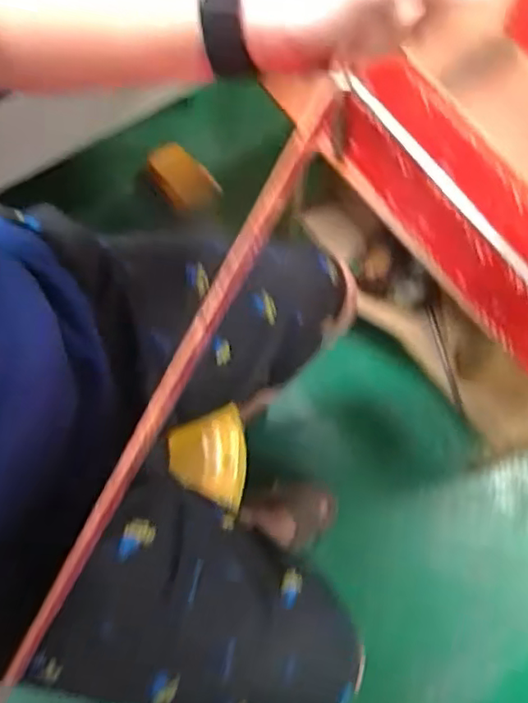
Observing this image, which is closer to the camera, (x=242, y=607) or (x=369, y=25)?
(x=369, y=25)

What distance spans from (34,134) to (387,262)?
560 mm

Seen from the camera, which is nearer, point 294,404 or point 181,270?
point 181,270

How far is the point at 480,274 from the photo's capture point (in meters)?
0.667

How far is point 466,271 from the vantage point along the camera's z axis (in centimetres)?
68.8

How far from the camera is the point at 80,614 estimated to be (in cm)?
50.7

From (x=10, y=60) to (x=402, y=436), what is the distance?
969mm

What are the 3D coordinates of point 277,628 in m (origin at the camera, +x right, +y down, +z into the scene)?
(0.014, 0.263, 0.566)

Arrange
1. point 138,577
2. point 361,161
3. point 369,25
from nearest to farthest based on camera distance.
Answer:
point 369,25
point 138,577
point 361,161

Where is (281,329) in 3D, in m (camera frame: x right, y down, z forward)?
(0.020, -0.024, 0.670)

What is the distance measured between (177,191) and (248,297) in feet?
2.415

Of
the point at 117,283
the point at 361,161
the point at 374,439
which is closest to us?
the point at 117,283

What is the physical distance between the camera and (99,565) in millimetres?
505

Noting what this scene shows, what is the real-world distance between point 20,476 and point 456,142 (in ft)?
1.596

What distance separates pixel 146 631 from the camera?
0.515m

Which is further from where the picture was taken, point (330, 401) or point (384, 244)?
point (330, 401)

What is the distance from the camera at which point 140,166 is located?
139.0cm

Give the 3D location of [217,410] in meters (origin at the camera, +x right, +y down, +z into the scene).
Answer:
(-0.054, 0.069, 0.706)

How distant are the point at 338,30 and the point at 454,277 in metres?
0.455

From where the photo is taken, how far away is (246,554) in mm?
573

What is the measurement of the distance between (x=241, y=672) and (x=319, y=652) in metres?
0.077

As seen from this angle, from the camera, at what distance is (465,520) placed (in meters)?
1.128

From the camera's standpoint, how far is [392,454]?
1.157 metres
